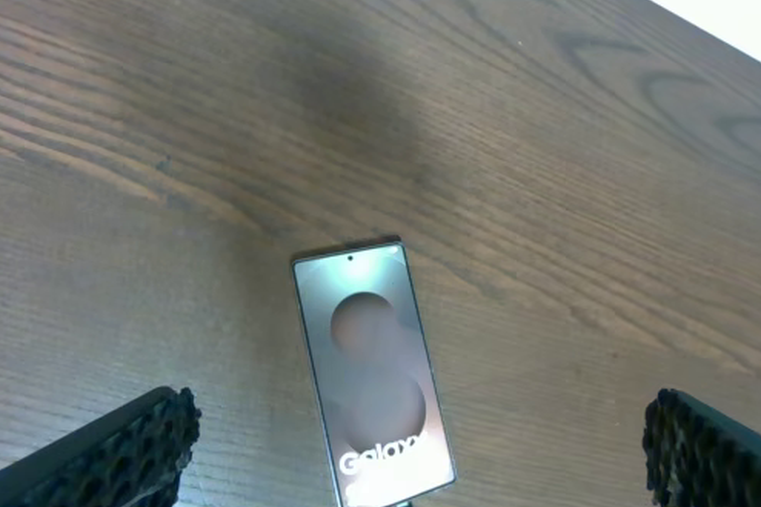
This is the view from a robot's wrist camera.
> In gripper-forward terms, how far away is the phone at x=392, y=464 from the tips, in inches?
5.9
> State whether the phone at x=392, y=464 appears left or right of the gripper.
left
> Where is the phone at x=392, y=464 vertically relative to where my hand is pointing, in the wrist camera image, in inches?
down by 7.6
